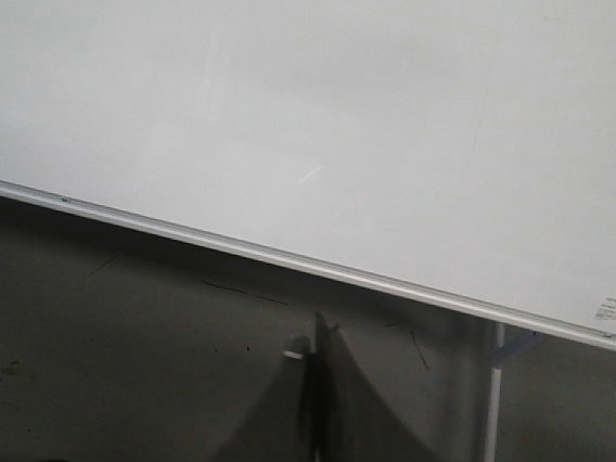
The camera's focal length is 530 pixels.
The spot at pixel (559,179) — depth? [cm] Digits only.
41.4

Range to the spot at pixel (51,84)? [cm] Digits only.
45.0

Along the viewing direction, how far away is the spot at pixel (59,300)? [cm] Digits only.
117.1

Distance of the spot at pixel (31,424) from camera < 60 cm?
no

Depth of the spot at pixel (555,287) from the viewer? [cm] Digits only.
46.8

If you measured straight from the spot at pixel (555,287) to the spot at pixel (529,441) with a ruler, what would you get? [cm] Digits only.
74.0

